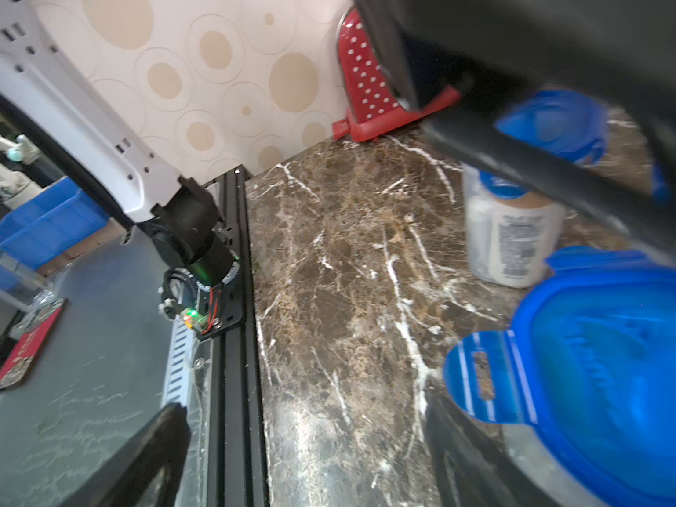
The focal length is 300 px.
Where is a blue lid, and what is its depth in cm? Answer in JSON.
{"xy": [611, 355], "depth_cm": 11.2}
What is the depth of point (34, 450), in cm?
38.7
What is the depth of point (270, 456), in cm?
27.6
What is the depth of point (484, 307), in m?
0.28
